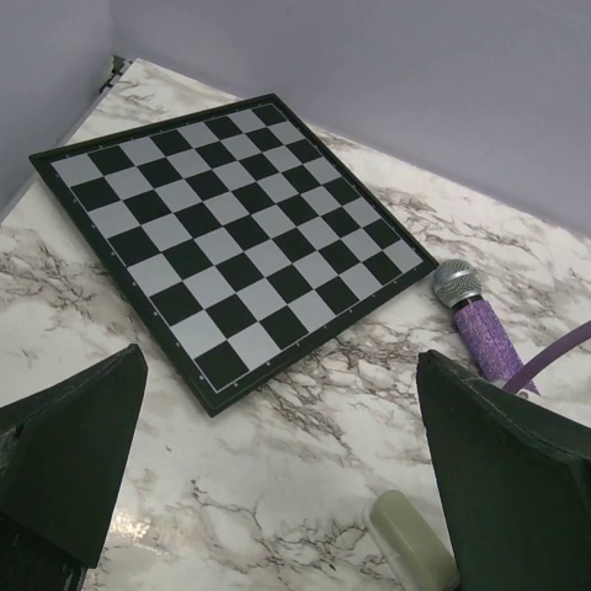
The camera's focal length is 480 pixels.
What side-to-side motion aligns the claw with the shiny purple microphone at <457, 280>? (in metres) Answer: 0.176 metres to the right
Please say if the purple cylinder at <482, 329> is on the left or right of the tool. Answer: right
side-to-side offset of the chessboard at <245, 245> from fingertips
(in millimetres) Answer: 48 millimetres to the left
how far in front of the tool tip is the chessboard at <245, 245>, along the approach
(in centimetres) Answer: approximately 27.4 centimetres
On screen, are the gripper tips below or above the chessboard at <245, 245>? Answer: below
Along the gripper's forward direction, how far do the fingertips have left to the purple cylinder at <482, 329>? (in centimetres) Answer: approximately 21.7 centimetres
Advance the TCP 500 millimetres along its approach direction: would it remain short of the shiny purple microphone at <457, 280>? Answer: no
